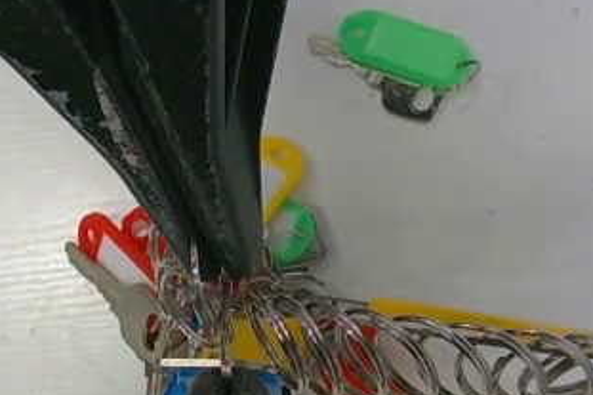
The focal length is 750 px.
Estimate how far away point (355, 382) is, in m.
0.144
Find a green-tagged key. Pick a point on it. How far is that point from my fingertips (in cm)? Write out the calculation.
Where the fingertips would meet: pixel (230, 384), depth ≈ 14.9 cm
Green-tagged key: pixel (412, 60), depth ≈ 25.6 cm
Forward = object depth - fingertip depth = 25.6 - 14.9 = 10.7 cm
Right of the fingertips ≈ 6.1 cm
Down from the fingertips ≈ -9.9 cm
Total distance = sqrt(forward^2 + right^2 + down^2) = sqrt(10.7^2 + 6.1^2 + (-9.9)^2) = 15.8 cm
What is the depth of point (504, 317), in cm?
24.2
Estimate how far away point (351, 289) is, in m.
0.247
